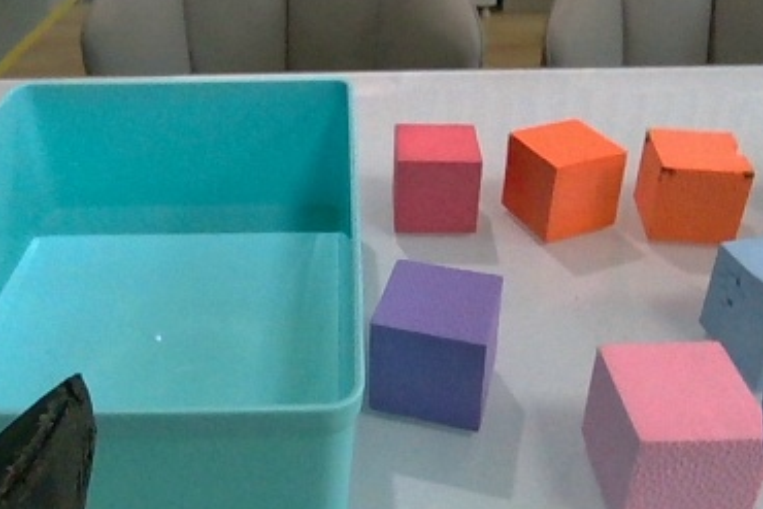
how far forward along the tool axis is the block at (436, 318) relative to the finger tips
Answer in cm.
roughly 24.4 centimeters
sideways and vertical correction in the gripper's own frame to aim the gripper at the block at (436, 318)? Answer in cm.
right 4.3 centimeters / down 18.6 centimeters
